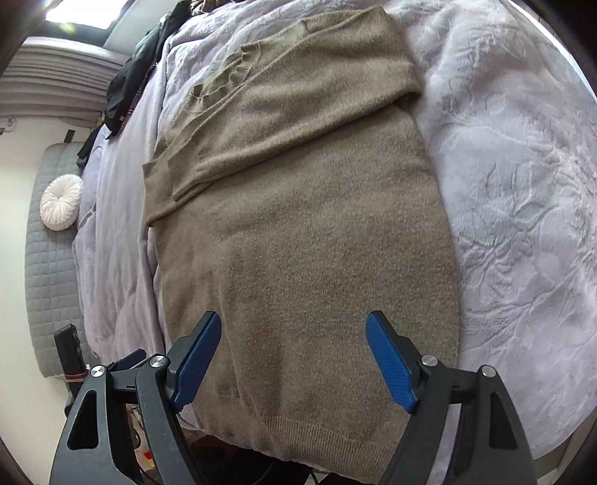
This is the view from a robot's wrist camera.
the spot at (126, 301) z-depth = 0.445 metres
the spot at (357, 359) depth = 0.162 metres
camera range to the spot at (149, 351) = 0.379 metres
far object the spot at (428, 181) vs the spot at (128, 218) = the spot at (128, 218)
